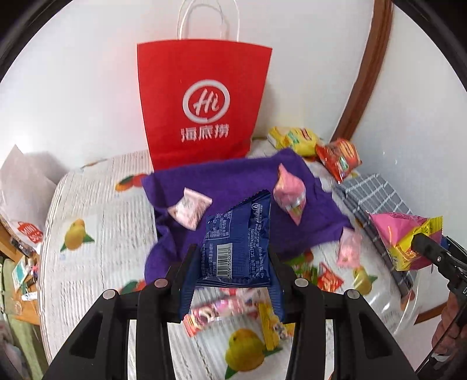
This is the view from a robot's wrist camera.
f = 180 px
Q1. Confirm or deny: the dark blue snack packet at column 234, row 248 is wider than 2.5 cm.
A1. Yes.

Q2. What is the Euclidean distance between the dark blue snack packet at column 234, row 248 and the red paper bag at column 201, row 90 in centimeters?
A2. 26.8 cm.

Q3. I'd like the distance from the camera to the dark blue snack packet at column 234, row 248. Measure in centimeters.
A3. 10.5 cm.

